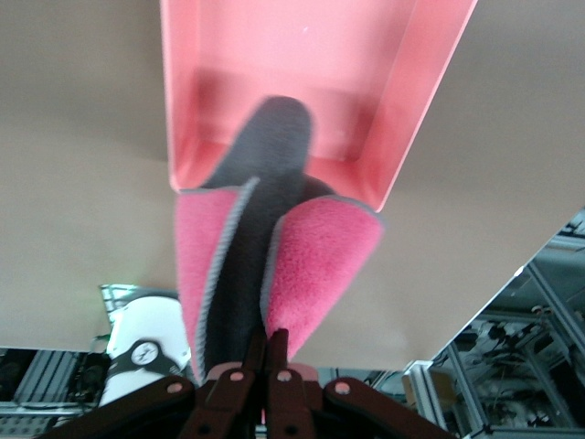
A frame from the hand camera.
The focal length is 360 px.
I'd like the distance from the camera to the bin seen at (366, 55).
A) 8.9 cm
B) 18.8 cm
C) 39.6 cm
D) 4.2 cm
C) 39.6 cm
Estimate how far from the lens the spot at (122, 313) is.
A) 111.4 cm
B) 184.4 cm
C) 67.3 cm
C) 67.3 cm
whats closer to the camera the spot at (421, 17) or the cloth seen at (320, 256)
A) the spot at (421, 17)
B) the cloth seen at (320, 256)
B) the cloth seen at (320, 256)
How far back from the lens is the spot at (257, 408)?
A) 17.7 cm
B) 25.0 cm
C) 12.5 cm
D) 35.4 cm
C) 12.5 cm
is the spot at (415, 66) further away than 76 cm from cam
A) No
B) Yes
A) No
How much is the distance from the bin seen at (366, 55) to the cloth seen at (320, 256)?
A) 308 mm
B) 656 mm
A) 308 mm
